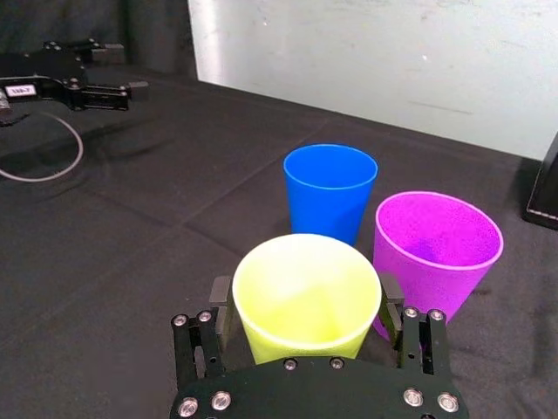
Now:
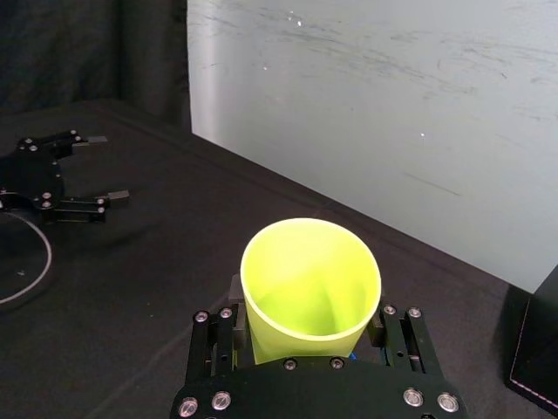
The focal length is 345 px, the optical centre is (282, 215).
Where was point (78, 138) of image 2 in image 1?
[96, 44]
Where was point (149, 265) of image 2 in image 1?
[172, 164]
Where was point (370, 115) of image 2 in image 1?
[371, 49]
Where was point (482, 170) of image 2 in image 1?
[487, 82]
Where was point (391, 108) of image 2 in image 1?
[391, 37]
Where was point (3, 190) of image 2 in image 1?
[35, 74]
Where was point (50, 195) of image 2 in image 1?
[77, 80]
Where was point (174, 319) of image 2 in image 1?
[199, 194]
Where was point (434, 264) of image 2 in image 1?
[445, 147]
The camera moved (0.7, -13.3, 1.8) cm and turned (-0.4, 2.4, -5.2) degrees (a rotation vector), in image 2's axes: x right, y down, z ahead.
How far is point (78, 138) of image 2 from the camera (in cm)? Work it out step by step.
Same point in image 1: (96, 44)
Lens distortion: small
Corrected for the turn = (96, 44) rotated by (0.4, -2.4, 5.2) degrees = (93, 20)
Disparity in y = 20 - 138 = -118 px
Pixels from centre = 20 - 215 = -195 px
Depth = (focal length * move down - pixels from centre * move ahead) / disparity = (345 * (-13.3) - (-195) * 1.8) / (-118) = (-4588.5 - (-351)) / (-118) = -4237.5 / (-118) = 35.9 cm
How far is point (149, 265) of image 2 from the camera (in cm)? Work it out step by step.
Same point in image 1: (172, 164)
Lens distortion: small
Corrected for the turn = (172, 164) rotated by (0.4, -2.4, 5.2) degrees = (161, 150)
Disparity in y = 150 - 265 = -115 px
Pixels from centre = 150 - 215 = -65 px
Depth = (focal length * move down - pixels from centre * move ahead) / disparity = (345 * (-13.3) - (-65) * 1.8) / (-115) = (-4588.5 - (-117)) / (-115) = -4471.5 / (-115) = 38.9 cm
